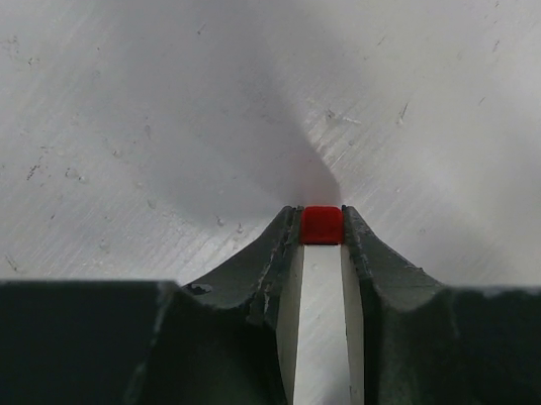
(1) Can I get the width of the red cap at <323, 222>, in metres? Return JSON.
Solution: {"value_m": 0.013}
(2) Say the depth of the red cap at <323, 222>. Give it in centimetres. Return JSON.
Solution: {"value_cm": 12.5}
